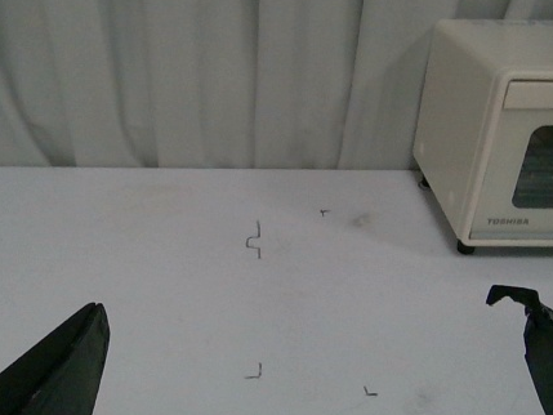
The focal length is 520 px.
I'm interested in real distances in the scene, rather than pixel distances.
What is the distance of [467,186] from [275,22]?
0.905 feet

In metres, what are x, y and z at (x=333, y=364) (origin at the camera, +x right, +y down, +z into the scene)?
(0.046, 0.127, 0.422)

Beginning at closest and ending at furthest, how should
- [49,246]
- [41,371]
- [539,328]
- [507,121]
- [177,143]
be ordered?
[41,371] < [539,328] < [507,121] < [49,246] < [177,143]

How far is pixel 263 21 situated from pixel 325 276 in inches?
11.53

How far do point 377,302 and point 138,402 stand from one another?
23.0 cm

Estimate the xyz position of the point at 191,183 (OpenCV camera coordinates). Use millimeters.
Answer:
(-112, -31, 672)

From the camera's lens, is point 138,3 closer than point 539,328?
No

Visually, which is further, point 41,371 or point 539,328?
point 539,328

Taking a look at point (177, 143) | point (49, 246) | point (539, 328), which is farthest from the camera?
point (177, 143)

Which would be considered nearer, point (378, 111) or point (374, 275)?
point (374, 275)

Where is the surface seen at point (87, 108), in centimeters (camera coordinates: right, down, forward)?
(-23.4, -12.2, 62.5)

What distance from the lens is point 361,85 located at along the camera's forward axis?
0.621 metres

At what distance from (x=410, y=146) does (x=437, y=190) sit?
111 mm

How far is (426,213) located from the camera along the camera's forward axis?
0.627 m

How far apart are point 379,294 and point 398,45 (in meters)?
0.292

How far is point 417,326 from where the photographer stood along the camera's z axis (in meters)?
0.462

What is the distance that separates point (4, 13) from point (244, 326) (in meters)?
0.449

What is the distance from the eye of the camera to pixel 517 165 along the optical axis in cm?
47.5

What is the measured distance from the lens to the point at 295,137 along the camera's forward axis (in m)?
0.662

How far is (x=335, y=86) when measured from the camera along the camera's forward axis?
62.5cm

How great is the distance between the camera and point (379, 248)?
56.3 cm

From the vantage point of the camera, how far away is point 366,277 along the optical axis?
518 mm

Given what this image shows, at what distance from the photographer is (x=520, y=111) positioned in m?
0.439
